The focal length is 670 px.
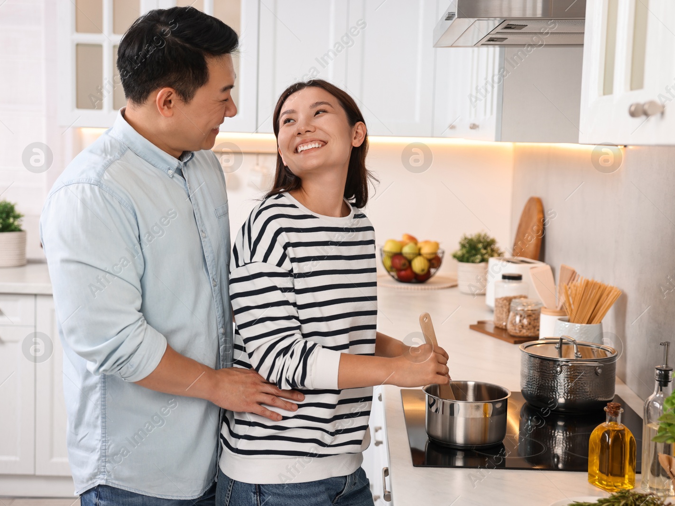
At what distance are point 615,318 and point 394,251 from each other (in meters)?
1.26

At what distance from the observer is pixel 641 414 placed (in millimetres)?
1394

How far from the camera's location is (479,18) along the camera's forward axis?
1344 millimetres

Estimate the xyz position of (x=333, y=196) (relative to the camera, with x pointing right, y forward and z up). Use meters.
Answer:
(-0.01, 1.23, 0.10)

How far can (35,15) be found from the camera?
9.94ft

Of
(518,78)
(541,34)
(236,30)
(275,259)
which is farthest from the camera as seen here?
(236,30)

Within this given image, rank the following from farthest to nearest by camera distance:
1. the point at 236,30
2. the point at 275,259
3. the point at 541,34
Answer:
the point at 236,30 → the point at 541,34 → the point at 275,259

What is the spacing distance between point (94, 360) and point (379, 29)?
2.05 meters

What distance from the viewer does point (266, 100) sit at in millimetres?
2740

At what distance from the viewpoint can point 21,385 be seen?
264cm

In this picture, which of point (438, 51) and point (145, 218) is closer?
point (145, 218)

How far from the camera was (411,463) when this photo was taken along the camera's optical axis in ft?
3.81

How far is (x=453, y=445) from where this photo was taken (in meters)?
1.21

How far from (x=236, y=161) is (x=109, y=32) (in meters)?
0.78

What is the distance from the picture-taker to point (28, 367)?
103 inches

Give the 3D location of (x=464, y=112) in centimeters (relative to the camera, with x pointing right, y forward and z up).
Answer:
(50, 266, 55)

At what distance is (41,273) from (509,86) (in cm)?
200

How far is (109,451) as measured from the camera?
1.16m

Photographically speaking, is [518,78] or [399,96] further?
[399,96]

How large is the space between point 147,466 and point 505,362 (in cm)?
102

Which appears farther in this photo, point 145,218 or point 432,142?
point 432,142

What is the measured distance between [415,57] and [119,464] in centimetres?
208

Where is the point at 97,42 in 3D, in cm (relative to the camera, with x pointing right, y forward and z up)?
(-98, 272, 86)
